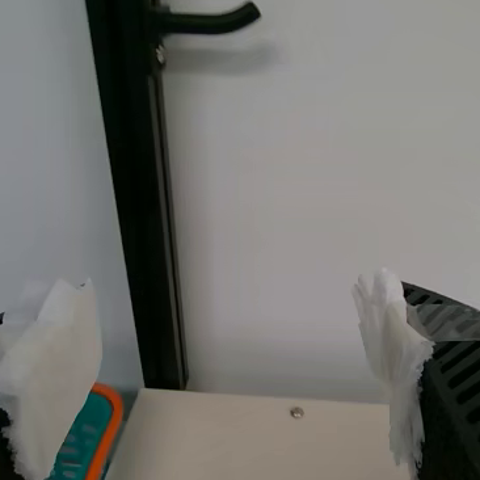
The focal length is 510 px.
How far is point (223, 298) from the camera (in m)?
0.549
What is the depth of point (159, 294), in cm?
49.4
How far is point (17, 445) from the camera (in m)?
0.093
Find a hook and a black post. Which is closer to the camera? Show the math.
Hook: at (215, 24), depth ~ 37.8 cm
Black post: at (133, 177), depth ~ 43.4 cm
Compare the depths: 37.8 < 43.4
Closer to the camera: hook
